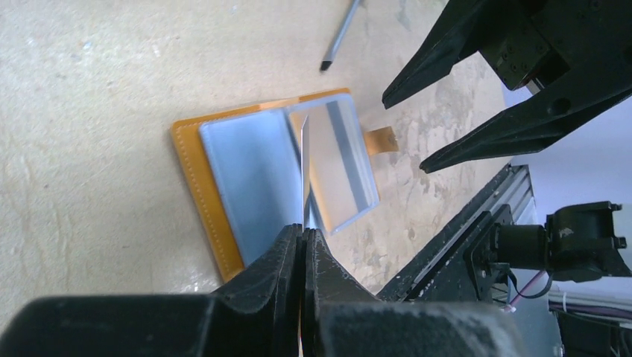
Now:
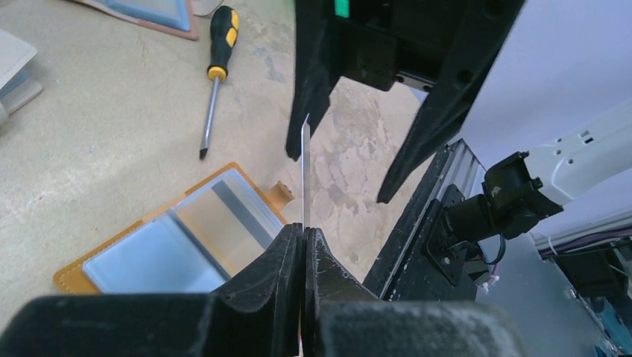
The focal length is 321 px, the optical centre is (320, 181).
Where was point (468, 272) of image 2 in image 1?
[493, 293]
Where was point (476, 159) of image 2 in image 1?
[531, 190]
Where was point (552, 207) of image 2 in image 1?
[622, 270]
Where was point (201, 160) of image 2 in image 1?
[321, 72]
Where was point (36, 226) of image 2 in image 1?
[166, 65]
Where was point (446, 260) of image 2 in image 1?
[483, 273]
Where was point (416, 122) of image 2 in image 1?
moved
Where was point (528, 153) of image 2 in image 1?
[619, 207]
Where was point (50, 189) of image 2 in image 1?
[187, 32]
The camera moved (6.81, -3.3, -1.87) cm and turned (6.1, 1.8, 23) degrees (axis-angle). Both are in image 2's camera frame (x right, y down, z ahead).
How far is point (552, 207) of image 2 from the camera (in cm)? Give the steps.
In image 1: (622, 270)
Lens distortion: small
Without the rotation = (622, 270) rotated by (-6.1, -1.8, -23) degrees = (625, 180)
Parallax in x = 625 - 552 = 73 px
Pixels from centre = 625 - 320 = 305 px
Depth = (focal length · move right - pixels from centre · move ahead) / parallax = (321 · 6.81 - 305 · (-1.87)) / 73 = (2186.01 - (-570.35)) / 73 = 2756.36 / 73 = 37.8 cm
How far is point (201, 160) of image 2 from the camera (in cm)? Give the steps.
In image 1: (321, 72)
Lens distortion: small
Without the rotation = (321, 72) rotated by (-6.1, -1.8, -23) degrees = (276, 118)
Parallax in x = 276 - 201 = 75 px
Pixels from centre = 276 - 320 = -44 px
Depth = (focal length · move right - pixels from centre · move ahead) / parallax = (321 · 6.81 - (-44) · (-1.87)) / 75 = (2186.01 - 82.28) / 75 = 2103.73 / 75 = 28.0 cm
